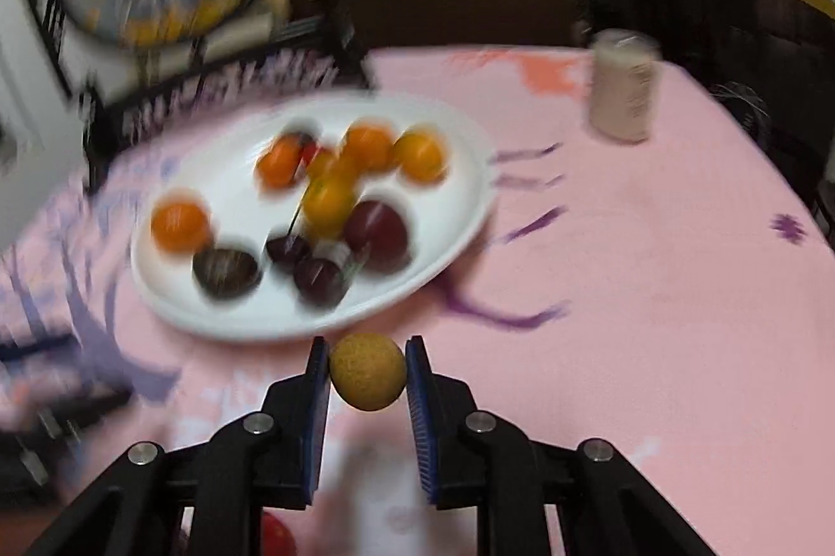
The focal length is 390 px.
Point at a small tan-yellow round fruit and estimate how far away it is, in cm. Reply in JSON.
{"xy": [367, 371], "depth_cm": 11.0}
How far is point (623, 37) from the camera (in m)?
0.24
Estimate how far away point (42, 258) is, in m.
0.34
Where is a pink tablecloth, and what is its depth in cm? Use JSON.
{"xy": [661, 343], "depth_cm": 15.4}
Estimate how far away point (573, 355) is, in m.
0.17
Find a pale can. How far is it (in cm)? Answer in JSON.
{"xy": [623, 87], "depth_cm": 24.9}
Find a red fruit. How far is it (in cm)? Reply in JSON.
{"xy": [277, 542], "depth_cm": 11.4}
